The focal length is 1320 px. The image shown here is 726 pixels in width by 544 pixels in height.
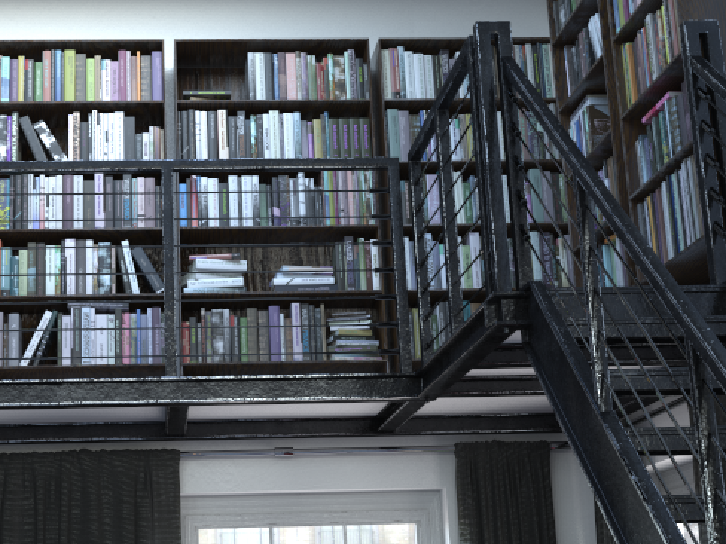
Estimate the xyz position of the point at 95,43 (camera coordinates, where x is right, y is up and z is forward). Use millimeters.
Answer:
(-1161, 995, 5677)

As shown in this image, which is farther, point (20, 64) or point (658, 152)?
point (20, 64)

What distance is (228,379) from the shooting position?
4683mm

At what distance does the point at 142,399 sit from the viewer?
464 cm

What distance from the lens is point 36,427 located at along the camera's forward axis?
17.7ft

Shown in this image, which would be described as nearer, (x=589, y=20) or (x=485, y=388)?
(x=485, y=388)

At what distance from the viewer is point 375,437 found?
5666mm

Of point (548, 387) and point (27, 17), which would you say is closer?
point (548, 387)

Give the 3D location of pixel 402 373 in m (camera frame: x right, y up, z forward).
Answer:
(0.14, -0.37, 4.77)

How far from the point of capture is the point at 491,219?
3.79m

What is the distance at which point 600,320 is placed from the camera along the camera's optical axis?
3173mm

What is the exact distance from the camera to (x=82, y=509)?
530cm

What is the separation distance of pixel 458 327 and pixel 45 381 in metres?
1.50

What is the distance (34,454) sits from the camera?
5.33m

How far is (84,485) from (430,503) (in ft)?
4.93

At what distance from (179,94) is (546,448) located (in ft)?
7.38

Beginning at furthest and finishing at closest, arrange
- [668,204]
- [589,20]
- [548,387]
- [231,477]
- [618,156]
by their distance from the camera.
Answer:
[231,477], [589,20], [618,156], [668,204], [548,387]

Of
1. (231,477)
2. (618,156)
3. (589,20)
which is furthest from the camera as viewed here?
(231,477)

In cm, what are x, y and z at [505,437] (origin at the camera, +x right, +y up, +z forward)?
(61, -72, 575)

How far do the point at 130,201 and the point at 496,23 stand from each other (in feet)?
6.96

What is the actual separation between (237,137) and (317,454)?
1.40m

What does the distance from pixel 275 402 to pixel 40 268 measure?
1.32 meters

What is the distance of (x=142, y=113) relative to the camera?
18.8 ft
